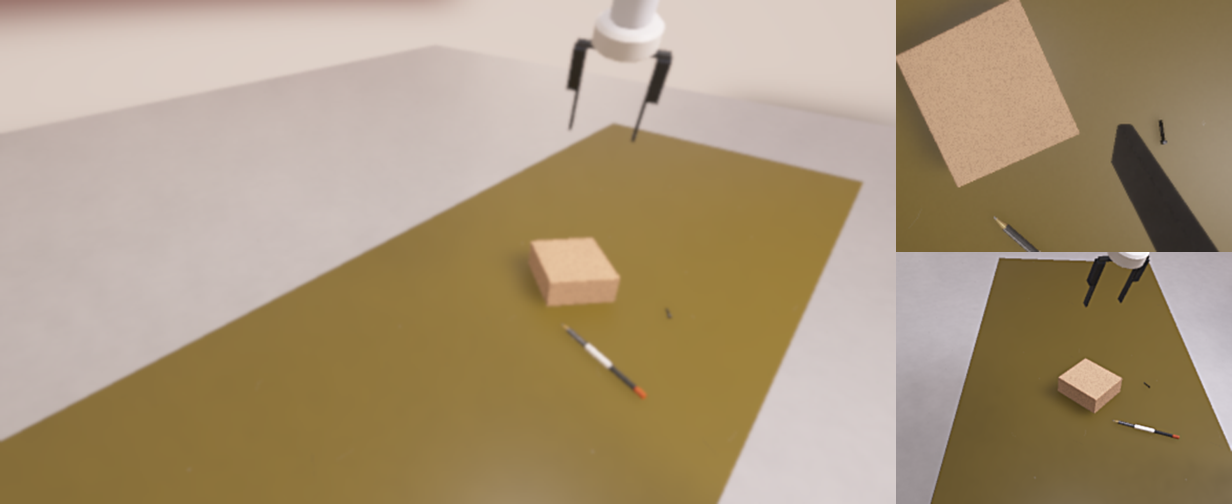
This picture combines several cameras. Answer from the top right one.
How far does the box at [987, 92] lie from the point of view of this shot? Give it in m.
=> 0.295 m.
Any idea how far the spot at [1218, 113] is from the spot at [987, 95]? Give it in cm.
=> 18.7 cm.
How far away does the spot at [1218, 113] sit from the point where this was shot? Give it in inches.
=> 14.3 in.
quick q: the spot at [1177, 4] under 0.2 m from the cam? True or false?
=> False.
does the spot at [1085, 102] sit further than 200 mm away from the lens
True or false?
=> True.
